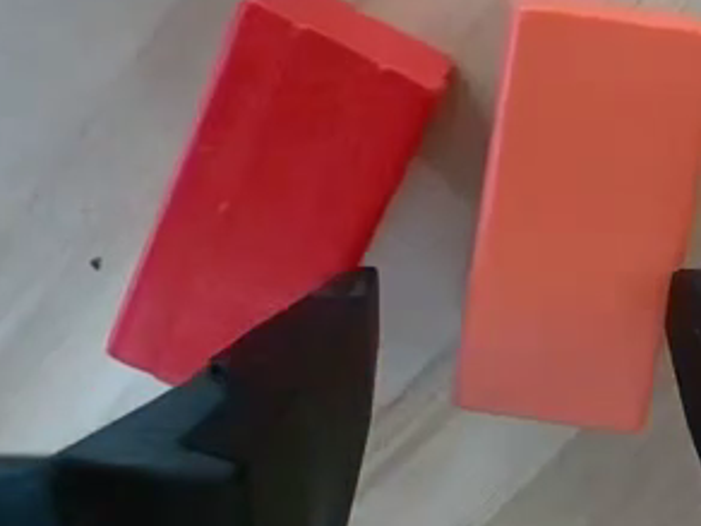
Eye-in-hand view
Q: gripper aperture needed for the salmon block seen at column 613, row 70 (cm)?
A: about 2.8 cm
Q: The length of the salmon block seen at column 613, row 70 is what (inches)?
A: about 2.3 in
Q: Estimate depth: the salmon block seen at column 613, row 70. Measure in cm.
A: about 10.0 cm
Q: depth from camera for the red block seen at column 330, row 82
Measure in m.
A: about 0.101 m
